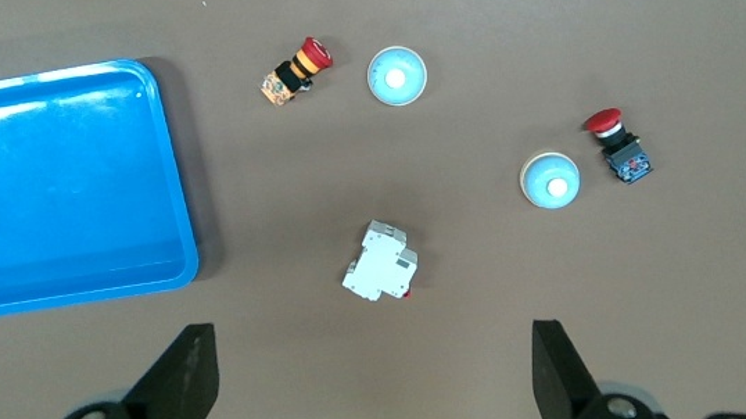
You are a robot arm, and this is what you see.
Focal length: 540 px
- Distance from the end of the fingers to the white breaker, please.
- 43.6 cm.
